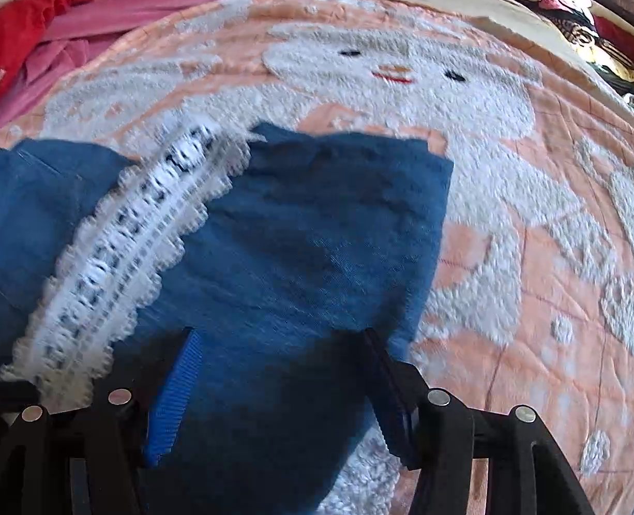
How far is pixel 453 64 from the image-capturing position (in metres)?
0.286

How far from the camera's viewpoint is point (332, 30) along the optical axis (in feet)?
1.101

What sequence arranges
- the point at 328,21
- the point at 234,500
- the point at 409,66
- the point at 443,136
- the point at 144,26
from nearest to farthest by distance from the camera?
the point at 234,500 → the point at 443,136 → the point at 409,66 → the point at 328,21 → the point at 144,26

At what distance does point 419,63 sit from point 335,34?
0.376 ft

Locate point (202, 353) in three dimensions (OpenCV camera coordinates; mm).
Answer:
(-43, 37, 111)

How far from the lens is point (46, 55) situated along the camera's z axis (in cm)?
32.3

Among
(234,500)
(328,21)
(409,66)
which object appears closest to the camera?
(234,500)

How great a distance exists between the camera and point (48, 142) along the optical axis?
17.5cm

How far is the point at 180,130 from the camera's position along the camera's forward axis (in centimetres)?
15.0

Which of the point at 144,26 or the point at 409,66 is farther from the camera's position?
the point at 144,26

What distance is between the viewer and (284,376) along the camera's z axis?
0.109 metres

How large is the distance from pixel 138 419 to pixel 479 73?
1.316 feet

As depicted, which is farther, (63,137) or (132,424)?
(63,137)

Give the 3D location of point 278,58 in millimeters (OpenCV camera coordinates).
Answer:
(-33, -206, 280)

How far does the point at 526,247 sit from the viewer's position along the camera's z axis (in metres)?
0.150

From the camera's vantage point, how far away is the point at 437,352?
126mm

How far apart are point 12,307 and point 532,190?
0.353m

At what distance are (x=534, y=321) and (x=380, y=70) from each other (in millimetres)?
257

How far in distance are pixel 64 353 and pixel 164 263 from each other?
0.220 ft

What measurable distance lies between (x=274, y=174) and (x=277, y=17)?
0.424 metres

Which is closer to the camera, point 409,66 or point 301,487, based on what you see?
point 301,487

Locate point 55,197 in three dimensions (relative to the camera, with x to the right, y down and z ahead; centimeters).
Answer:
(-17.3, -4.1, 15.7)

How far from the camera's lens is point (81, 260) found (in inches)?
4.74
